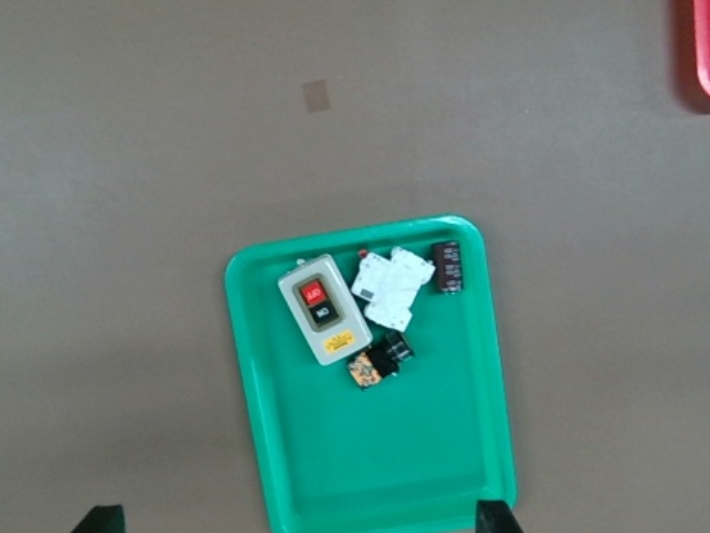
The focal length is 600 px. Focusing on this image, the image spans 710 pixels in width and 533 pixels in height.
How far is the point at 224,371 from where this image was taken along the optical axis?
0.633m

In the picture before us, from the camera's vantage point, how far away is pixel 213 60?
607 mm

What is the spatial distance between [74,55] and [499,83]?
435 mm

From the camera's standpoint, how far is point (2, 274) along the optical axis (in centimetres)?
62.2

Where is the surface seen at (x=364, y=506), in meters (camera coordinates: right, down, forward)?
(0.011, 0.264, 0.643)

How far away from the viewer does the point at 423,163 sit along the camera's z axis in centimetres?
61.8

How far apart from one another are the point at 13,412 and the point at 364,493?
398 millimetres

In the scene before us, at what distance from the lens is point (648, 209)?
2.050 feet

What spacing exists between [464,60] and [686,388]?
42.2 centimetres

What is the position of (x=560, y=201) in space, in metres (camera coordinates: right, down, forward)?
(0.214, -0.067, 0.623)

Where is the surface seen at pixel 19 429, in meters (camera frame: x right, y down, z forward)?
(-0.371, 0.180, 0.636)

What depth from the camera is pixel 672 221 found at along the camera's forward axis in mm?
626

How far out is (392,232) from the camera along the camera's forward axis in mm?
607

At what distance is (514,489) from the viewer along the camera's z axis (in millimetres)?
620

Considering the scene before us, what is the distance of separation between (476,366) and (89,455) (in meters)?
0.435

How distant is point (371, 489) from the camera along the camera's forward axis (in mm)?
643

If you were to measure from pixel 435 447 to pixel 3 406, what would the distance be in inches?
18.73
